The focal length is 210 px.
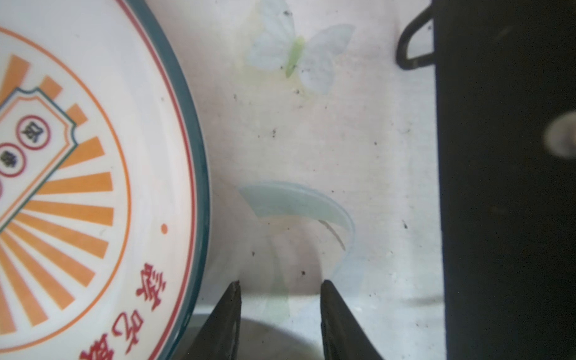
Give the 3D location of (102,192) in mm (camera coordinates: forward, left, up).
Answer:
(83, 76, -5)

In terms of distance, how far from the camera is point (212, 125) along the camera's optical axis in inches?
3.53

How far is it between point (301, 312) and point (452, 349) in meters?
0.057

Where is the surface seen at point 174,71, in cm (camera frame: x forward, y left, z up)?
(6.5, 3.7, 3.3)

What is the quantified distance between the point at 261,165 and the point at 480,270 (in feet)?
0.260

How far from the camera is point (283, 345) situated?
10.3 centimetres

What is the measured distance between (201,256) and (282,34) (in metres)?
0.089

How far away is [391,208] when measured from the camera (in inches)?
3.93

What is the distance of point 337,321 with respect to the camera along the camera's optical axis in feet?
0.239

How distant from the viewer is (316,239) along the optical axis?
0.098m

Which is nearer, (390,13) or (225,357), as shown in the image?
(225,357)

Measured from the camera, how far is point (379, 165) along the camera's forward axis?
0.319 ft

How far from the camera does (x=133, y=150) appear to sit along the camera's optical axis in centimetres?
8.3

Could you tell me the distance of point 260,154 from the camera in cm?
9.3

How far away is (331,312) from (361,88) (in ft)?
0.285

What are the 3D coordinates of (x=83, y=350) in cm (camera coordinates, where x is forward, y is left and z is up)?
(8.5, 8.4, -6.6)

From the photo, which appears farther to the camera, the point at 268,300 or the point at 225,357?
the point at 268,300

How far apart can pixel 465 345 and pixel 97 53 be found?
0.160 metres

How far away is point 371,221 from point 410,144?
0.123 ft

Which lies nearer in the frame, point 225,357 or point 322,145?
point 225,357

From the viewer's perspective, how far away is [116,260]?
86mm
